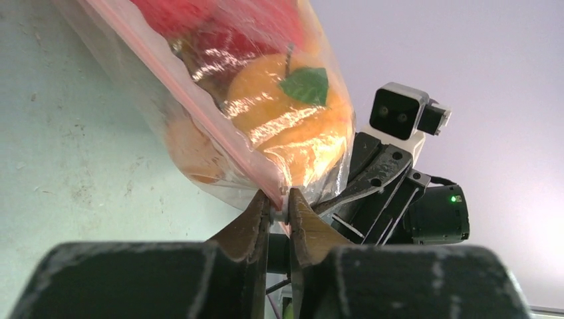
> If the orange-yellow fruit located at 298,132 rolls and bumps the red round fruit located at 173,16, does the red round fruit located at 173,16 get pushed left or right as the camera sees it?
Left
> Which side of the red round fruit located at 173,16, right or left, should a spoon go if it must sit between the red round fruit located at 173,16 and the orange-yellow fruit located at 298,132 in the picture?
Right
